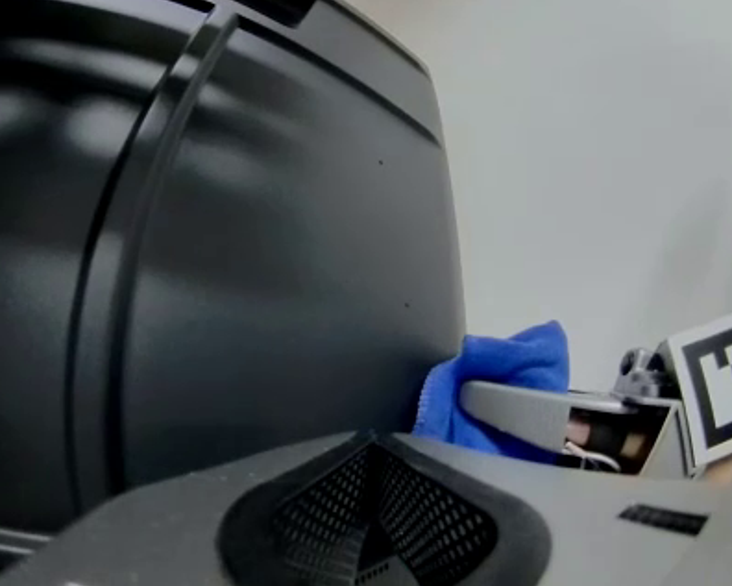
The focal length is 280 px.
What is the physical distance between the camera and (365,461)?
9.7 centimetres

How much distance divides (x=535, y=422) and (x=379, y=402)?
0.094 m

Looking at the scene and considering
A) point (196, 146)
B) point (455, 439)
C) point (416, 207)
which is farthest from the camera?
point (416, 207)

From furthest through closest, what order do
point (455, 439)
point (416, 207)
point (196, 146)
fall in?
point (416, 207) > point (455, 439) > point (196, 146)

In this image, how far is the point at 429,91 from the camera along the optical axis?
0.319 metres

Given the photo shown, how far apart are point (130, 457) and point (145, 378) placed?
34 millimetres

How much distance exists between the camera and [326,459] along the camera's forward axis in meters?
0.087

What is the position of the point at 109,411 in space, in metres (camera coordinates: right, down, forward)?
(-0.101, 0.046, 0.080)

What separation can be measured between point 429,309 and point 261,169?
0.158 m

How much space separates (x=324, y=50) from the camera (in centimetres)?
19.8

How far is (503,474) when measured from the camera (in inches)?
2.81

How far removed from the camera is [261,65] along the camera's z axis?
0.509ft

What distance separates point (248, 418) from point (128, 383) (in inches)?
2.17

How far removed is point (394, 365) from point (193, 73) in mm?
224

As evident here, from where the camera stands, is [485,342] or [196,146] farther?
[485,342]

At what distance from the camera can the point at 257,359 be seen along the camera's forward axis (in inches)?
4.96

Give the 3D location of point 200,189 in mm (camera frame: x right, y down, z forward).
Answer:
(-81, -52, 120)

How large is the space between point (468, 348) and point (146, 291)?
18.0 centimetres

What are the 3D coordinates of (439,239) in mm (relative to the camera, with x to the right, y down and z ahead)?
(67, -49, 250)

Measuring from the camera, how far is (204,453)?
0.344 ft

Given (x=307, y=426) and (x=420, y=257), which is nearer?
(x=307, y=426)

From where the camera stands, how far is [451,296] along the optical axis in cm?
24.7

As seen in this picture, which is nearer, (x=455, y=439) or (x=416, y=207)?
(x=455, y=439)
